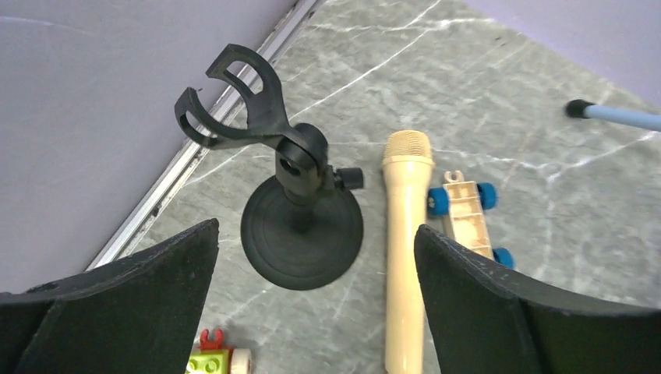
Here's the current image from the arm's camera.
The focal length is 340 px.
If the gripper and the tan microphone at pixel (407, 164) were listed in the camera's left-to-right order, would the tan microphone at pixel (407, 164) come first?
no

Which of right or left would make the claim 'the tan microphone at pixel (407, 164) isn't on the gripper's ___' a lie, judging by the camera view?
right

